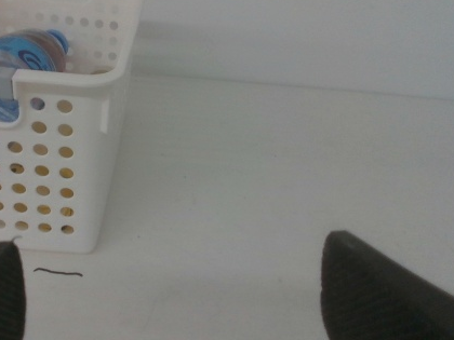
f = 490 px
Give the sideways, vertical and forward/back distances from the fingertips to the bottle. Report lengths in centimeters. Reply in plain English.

Shift 10.3 cm to the left, 0.6 cm up and 28.9 cm forward.

